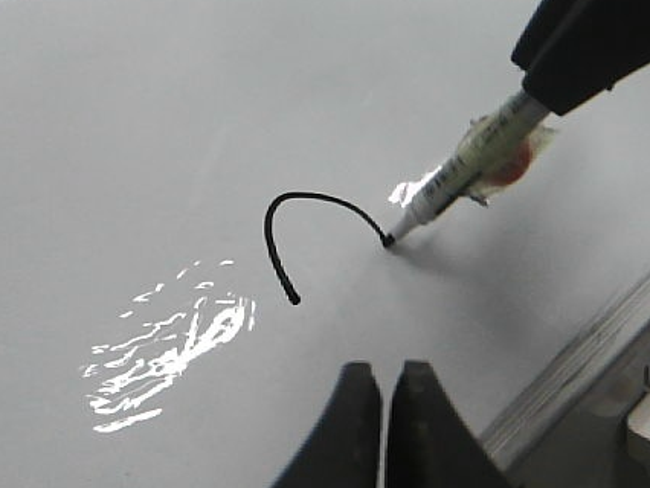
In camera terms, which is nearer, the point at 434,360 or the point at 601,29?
the point at 601,29

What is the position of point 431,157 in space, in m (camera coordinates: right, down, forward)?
(0.049, -0.040, 0.346)

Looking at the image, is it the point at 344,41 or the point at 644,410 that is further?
the point at 644,410

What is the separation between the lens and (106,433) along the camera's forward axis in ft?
0.86

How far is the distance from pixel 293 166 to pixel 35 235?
0.10 metres

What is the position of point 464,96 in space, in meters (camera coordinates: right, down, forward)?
(0.069, -0.073, 0.363)

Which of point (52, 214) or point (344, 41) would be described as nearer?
point (52, 214)

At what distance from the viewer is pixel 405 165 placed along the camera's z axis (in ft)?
1.11

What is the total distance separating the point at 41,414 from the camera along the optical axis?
0.26m

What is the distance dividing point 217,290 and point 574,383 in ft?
0.56

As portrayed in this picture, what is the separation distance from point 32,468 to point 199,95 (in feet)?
0.49

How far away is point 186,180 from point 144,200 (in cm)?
1.8

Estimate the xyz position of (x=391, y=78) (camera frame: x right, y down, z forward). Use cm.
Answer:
(3.1, -7.8, 34.9)

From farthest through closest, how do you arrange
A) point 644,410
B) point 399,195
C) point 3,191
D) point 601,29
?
point 644,410 > point 399,195 > point 3,191 > point 601,29

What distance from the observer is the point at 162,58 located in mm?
307

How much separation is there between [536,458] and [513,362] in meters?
0.05

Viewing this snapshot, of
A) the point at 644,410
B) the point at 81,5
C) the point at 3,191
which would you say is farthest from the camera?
the point at 644,410

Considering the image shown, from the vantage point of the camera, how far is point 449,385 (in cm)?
32.1

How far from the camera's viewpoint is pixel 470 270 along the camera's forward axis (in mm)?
340

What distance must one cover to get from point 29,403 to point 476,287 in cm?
18.5

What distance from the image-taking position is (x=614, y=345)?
14.13 inches

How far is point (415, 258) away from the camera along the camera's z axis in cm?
32.9

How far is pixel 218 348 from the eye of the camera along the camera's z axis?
0.29 metres
